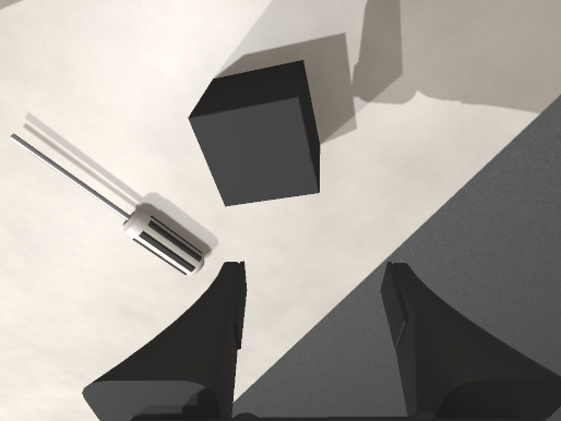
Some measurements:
> How far away from the viewer does the point at (96, 343) sit? Tell me briefly.
Approximately 13.8 in.
> depth from camera for the block located at (260, 134)
Tell me briefly.
I'd estimate 6.1 in.
> Quick one: depth of the screwdriver located at (138, 225)? Tell me briefly.
Somewhere near 9.2 in.
> What's the range from the camera to the point at (308, 147)? Tell me briefly.
The point at (308, 147) sits about 6.2 in away.
> Need depth of the point at (76, 399) from the camera. Tell me briefly.
Looks like 17.0 in.
> Order the point at (167, 76) and the point at (493, 179) by distance to the camera: which is closest? Tell me briefly.
The point at (167, 76) is the nearer one.
> Which would the camera see as farther away: the point at (122, 337) or the point at (263, 255)? Tell me briefly.
It would be the point at (122, 337).
> The screwdriver located at (138, 225) from the point at (167, 76), distance? Tell me briefly.
Somewhere around 3.6 in.
